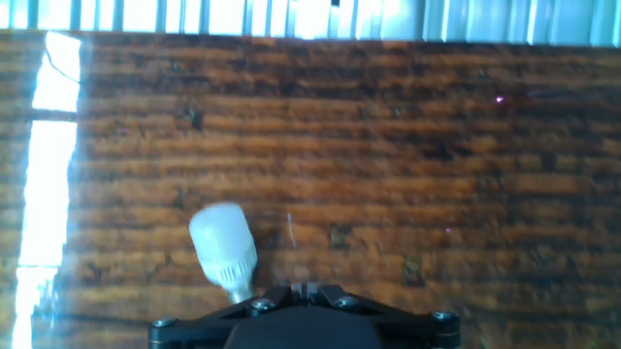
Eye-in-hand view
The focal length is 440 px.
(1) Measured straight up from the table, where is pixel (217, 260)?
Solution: It's 69 millimeters up.
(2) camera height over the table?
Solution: It's 379 millimeters up.
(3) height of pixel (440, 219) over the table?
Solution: Its height is 0 millimeters.
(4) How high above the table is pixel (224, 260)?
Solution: Its height is 68 millimeters.
